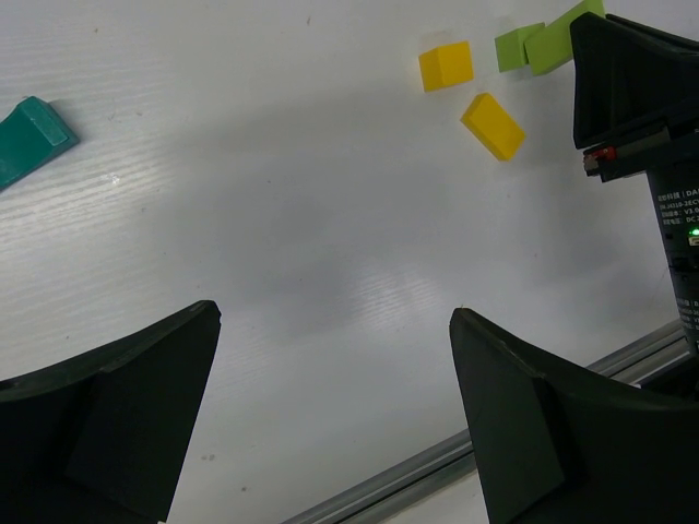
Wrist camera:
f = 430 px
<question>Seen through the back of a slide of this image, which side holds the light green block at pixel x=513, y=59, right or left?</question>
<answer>left</answer>
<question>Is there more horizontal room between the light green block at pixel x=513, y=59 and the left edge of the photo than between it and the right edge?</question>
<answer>yes</answer>
